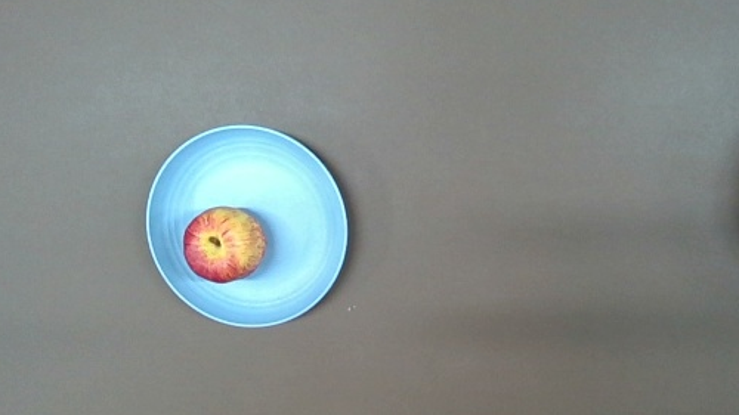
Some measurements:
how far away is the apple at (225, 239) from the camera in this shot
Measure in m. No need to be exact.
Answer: 0.52 metres or so.
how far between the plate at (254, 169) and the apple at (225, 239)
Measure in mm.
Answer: roughly 87 millimetres
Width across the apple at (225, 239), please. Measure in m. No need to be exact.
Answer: Close to 0.07 metres.
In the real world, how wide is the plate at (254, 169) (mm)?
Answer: Close to 198 millimetres.
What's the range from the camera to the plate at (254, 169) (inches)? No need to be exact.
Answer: Somewhere near 22 inches.
